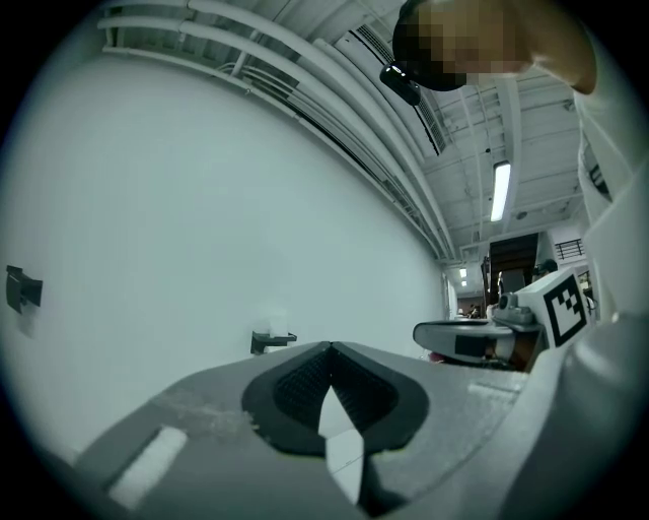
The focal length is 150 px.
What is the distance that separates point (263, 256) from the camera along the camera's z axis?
2.165ft

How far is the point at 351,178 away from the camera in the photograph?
1.309 meters

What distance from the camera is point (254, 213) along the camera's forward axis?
66.3cm

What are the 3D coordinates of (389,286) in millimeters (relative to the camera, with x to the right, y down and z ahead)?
(593, 248, 1370)

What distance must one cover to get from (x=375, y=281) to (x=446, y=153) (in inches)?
64.64

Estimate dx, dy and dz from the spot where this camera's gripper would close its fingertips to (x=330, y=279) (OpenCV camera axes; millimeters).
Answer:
(11, 60, 786)

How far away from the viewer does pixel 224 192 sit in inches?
22.97

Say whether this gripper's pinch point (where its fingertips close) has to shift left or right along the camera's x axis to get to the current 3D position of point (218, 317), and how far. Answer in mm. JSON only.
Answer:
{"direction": "left", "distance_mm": 419}

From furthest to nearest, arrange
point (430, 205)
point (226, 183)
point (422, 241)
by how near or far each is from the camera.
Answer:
point (422, 241) → point (430, 205) → point (226, 183)

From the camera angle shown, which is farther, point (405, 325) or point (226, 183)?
point (405, 325)

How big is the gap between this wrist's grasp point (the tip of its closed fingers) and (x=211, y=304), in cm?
58.8

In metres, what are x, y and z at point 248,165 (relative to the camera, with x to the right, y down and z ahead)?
(-0.412, -0.506, 0.682)

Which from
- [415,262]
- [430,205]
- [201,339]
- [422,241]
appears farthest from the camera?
[422,241]

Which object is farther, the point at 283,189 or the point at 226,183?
the point at 283,189

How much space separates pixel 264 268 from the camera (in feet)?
2.145

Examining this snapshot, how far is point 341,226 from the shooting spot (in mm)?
1063

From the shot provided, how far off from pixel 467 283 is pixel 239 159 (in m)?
6.061

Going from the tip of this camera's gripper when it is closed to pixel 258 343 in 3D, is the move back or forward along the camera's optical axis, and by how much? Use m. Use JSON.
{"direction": "forward", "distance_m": 0.451}

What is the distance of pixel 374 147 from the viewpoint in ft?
3.591

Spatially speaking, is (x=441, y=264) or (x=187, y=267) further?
(x=441, y=264)

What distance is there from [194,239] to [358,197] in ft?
4.118

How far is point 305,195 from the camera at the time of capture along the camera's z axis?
901 mm

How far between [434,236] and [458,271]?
95.00 inches

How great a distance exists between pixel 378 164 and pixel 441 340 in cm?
165.5

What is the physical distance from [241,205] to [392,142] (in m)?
1.260

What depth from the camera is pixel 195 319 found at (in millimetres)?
432

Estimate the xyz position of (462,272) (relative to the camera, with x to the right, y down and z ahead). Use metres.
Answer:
(3.876, 0.345, 3.518)
